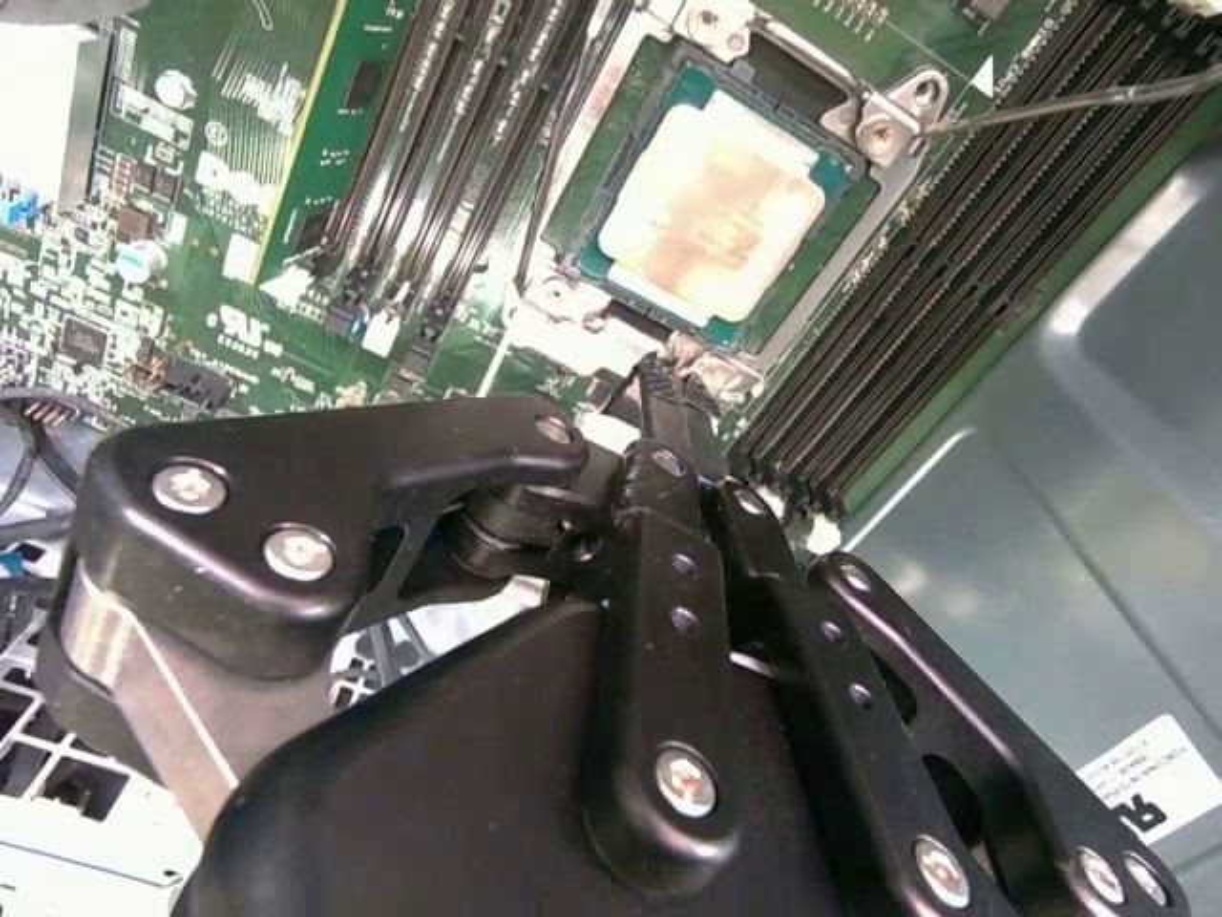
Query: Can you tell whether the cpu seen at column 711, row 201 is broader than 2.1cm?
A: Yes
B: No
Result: A
